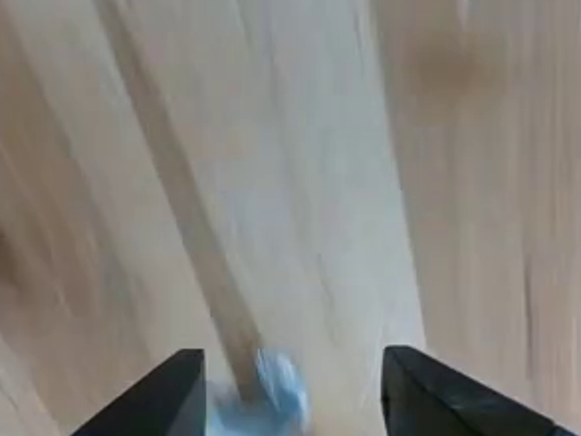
Tell me if point <294, 199> is nearer to the camera than 80 millimetres. (Y/N) Answer: N
What is the direct line distance between point <328, 189> and the silver wrench at <266, 425> in mm? Use a full sentence. Answer: The Euclidean distance from point <328, 189> to the silver wrench at <266, 425> measures 59 millimetres.
Tell me how far into the scene the silver wrench at <266, 425> sits, measured from the camera. [mm] Use a full sentence. Answer: The silver wrench at <266, 425> is at a depth of 146 millimetres.
So how far away from us is point <60, 96> in this picture in mm? Use a full sentence. Answer: Point <60, 96> lies at roughly 109 millimetres from the camera.
What's the depth of point <76, 218> in this frame in mm? Use a full sentence. Answer: Relative to the camera, point <76, 218> sits at a depth of 119 millimetres.
How far back from the lens is point <292, 228> in mm? Use a full sentence. Answer: Looking through the camera, point <292, 228> is about 126 millimetres away.
please estimate depth for point <463, 199>
[mm] Use a full sentence. Answer: The distance from the camera to point <463, 199> is 128 millimetres.
